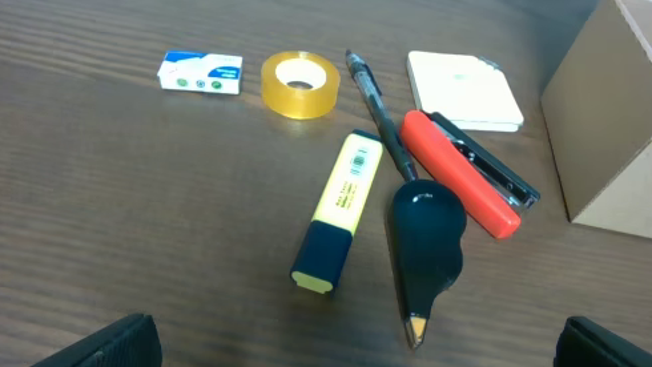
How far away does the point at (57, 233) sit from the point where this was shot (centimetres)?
22.9 centimetres.
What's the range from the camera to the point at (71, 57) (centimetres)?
31.4 centimetres.
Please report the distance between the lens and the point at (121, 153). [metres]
Roughly 0.267 metres.
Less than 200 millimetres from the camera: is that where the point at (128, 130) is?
No.
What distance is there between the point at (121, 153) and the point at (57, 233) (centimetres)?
Around 5.9 centimetres.
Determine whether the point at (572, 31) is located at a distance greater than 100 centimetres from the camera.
No.
